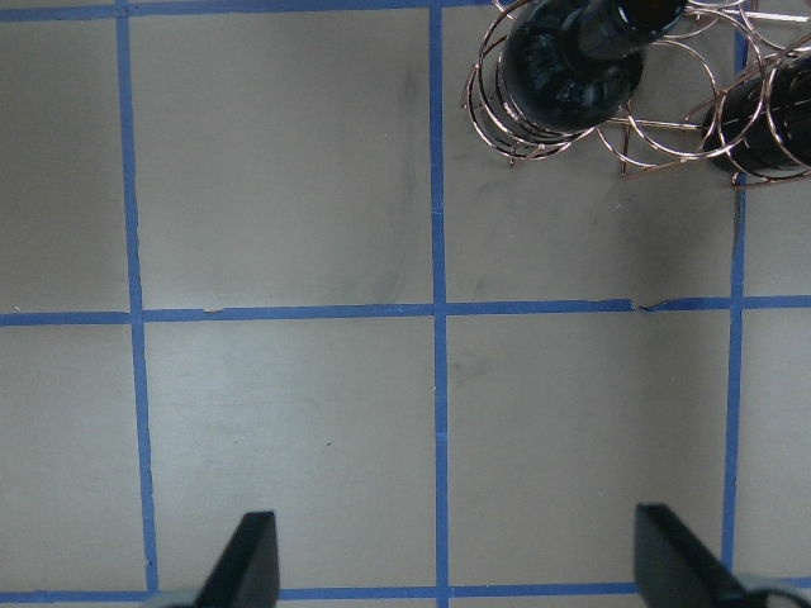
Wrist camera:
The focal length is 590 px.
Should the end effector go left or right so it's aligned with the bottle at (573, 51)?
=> right
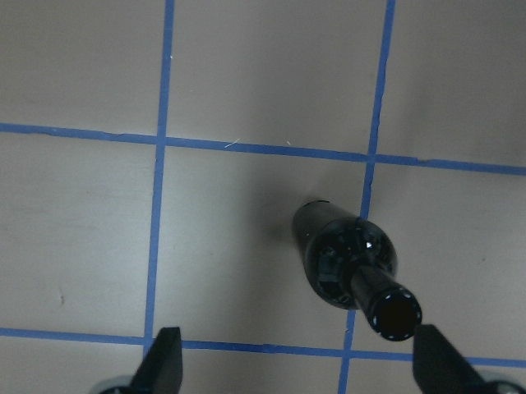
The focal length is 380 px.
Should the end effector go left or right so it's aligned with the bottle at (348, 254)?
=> right
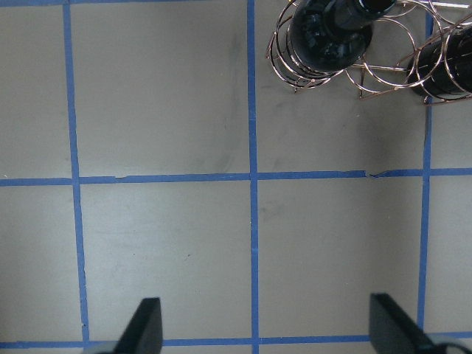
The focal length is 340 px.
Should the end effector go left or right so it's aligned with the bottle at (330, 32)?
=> right
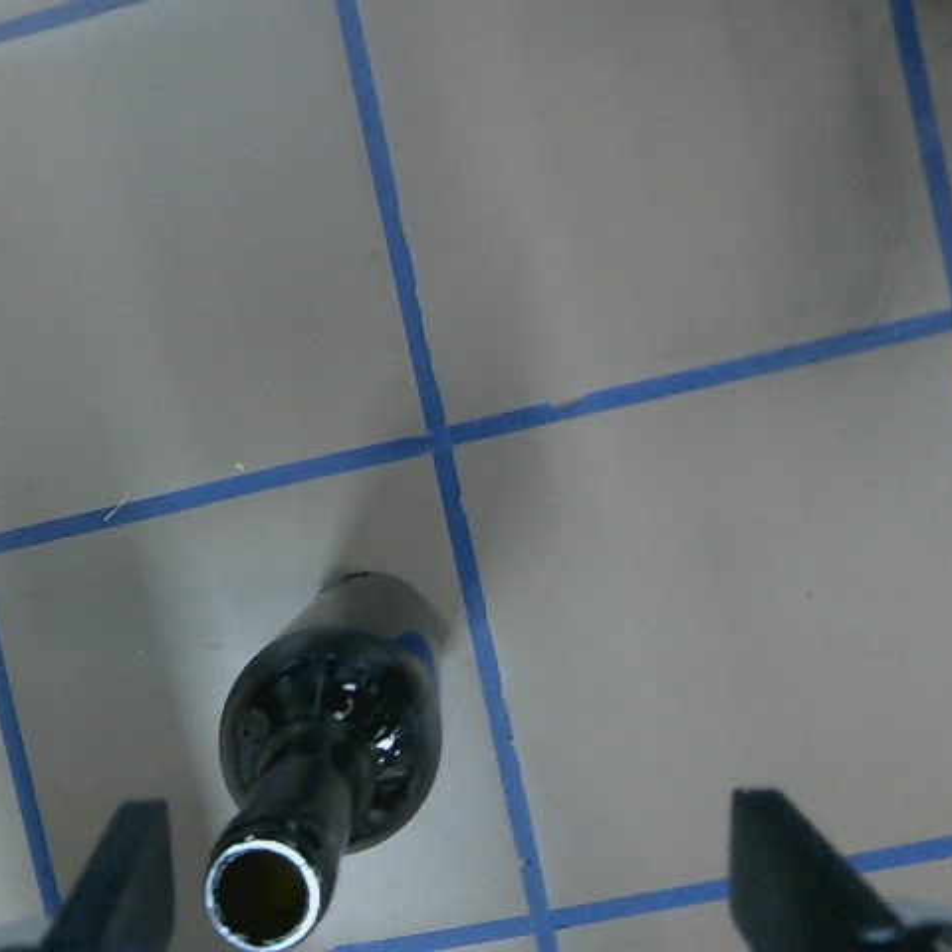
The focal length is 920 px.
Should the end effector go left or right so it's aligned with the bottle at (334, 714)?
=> left
